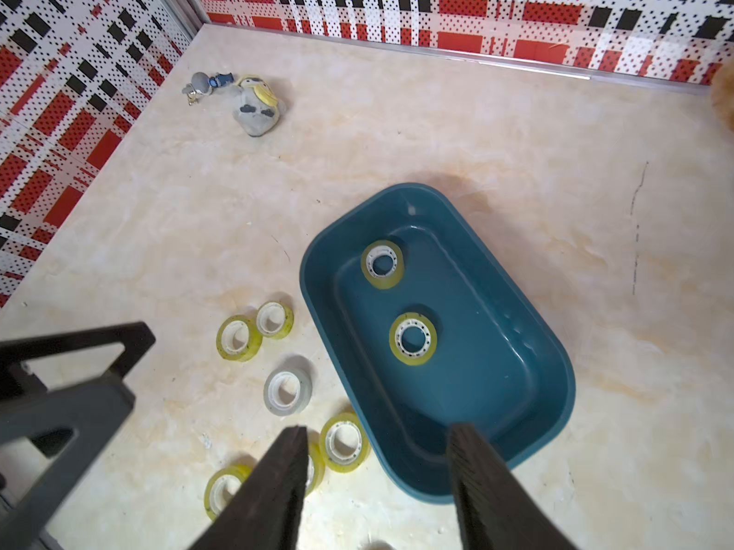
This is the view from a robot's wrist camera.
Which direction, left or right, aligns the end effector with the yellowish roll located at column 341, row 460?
left
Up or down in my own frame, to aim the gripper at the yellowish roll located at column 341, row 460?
down
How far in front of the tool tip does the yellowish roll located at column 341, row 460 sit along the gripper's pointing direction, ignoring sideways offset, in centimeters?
13.2 centimeters
